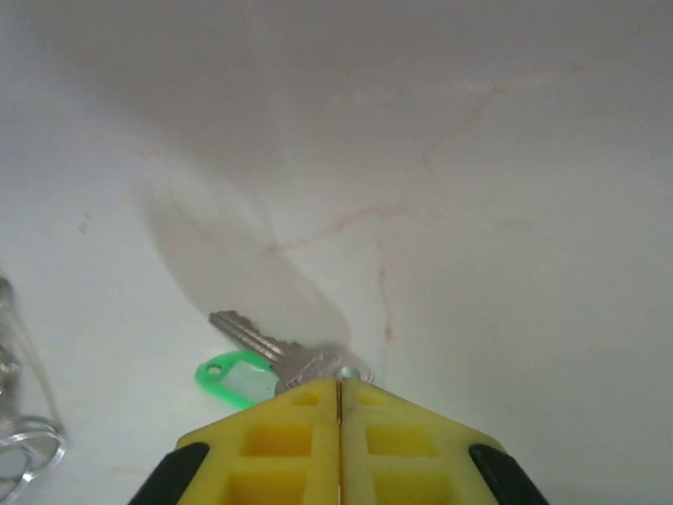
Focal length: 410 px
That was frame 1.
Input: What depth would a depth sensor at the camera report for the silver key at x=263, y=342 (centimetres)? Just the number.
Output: 12
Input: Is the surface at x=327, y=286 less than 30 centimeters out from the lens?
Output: yes
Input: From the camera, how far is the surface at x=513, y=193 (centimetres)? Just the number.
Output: 11
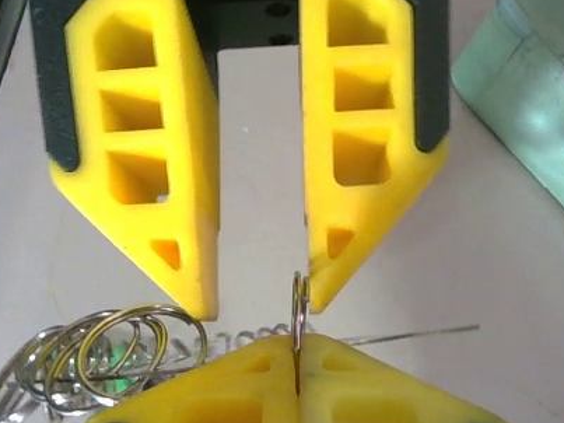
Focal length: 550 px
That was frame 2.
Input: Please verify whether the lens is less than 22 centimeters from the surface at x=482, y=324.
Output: no
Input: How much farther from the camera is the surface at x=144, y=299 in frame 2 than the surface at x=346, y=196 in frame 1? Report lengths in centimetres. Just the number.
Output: 19
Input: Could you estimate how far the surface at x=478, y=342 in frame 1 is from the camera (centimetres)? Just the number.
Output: 11
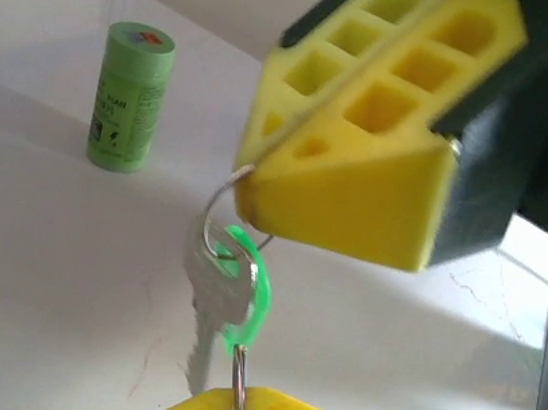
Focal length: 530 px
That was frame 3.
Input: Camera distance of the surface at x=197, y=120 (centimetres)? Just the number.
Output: 53
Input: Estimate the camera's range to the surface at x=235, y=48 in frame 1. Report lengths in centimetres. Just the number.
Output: 14
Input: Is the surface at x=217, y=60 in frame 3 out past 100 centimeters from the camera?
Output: no
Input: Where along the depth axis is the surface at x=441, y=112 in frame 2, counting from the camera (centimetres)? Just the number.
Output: 10
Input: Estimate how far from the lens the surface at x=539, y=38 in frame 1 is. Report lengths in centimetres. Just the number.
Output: 11
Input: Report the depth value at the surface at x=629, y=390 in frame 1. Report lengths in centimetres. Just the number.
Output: 10
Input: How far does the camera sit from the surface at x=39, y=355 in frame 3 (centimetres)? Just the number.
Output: 28
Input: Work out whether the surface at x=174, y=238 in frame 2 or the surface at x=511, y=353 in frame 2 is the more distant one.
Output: surface at x=511, y=353 in frame 2
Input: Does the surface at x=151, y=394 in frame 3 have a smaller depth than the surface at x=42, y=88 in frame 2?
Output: no
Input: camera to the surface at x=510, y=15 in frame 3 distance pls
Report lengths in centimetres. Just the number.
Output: 10
